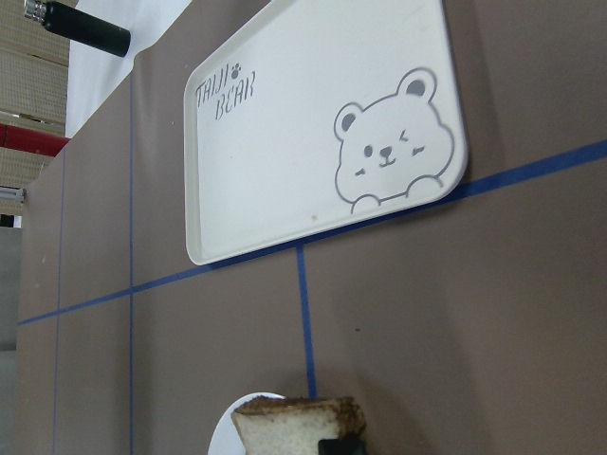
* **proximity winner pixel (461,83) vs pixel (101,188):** pixel (461,83)
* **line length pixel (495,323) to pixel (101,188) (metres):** 0.788
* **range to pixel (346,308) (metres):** 0.379
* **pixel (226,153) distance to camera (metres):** 0.541
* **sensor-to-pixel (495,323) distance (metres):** 0.287
